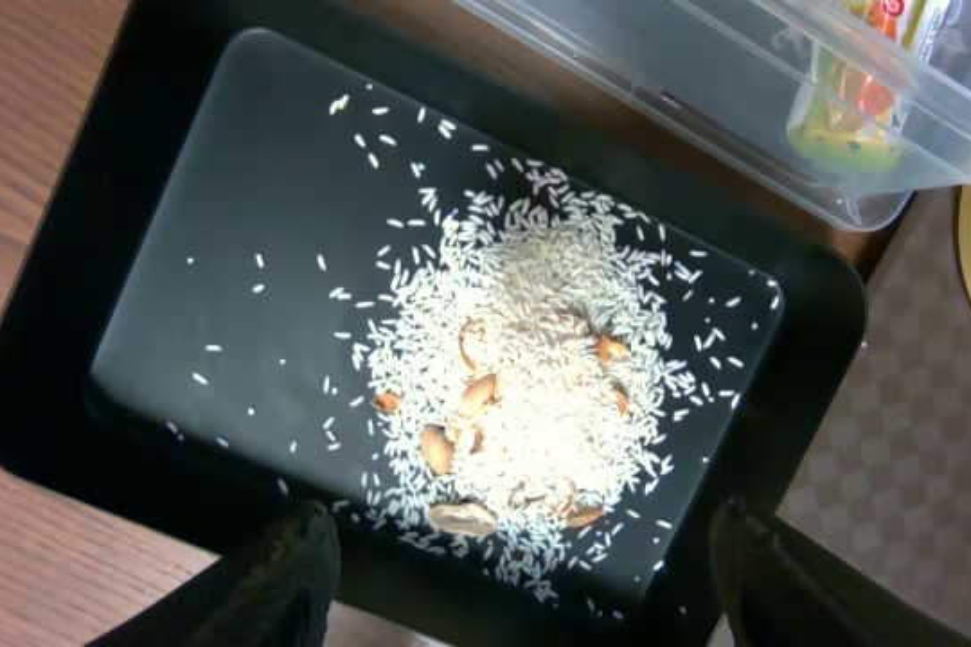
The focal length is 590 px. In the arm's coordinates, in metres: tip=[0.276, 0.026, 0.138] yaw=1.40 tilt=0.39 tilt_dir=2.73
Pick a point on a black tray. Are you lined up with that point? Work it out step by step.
Black tray: at (90, 446)
Going straight down, the gripper lands at: (483, 382)
Offset right in the picture ≈ -0.148 m
Offset up in the picture ≈ -0.023 m
Picture right, in the arm's axes = (cos(yaw), sin(yaw)) = (cos(1.40), sin(1.40)) = (0.170, 0.985)
Picture up, in the arm's axes = (-sin(yaw), cos(yaw)) = (-0.985, 0.170)
Move = offset right × picture right + offset up × picture up = -0.148 × (0.170, 0.985) + (-0.023) × (-0.985, 0.170) = (-0.003, -0.150) m
Goal = tip + move = (0.276, 0.026) + (-0.003, -0.150) = (0.273, -0.124) m
Distance to move = √((-0.003)² + (-0.150)²) = 0.150 m
Lined up (within 0.02 m)? 0.150 ≥ 0.02, so no
